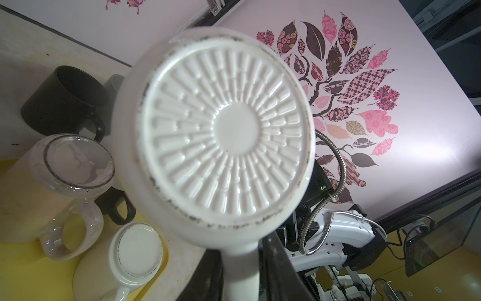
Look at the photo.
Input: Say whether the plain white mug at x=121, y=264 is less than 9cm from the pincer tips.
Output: no
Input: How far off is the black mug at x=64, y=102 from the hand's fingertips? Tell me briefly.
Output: From the fingertips, the distance to the black mug at x=64, y=102 comes to 0.358m.
